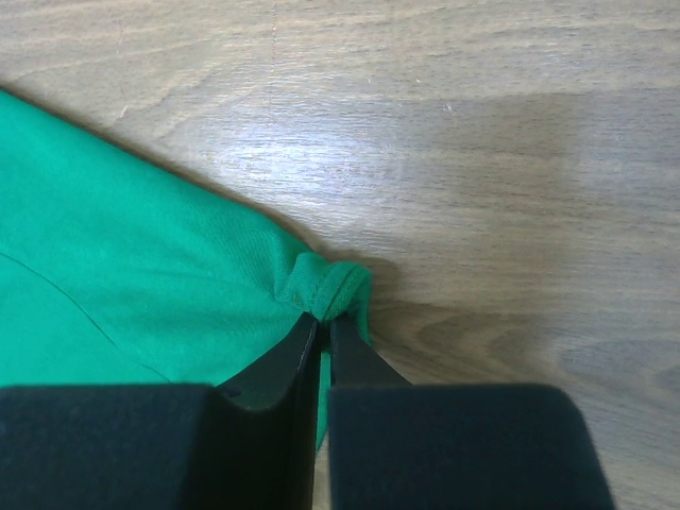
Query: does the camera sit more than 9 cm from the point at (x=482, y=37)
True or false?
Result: true
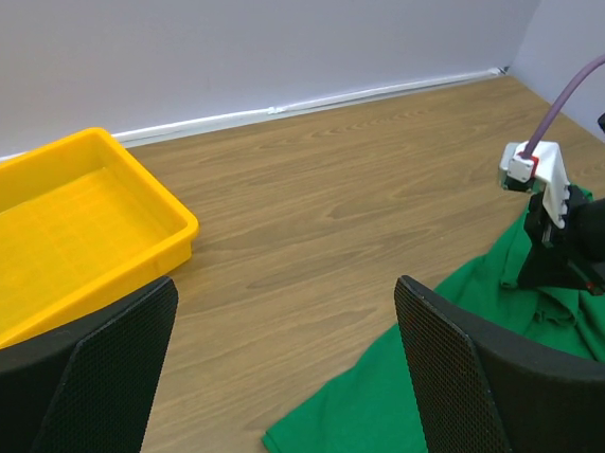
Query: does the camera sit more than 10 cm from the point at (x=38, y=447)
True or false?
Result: false
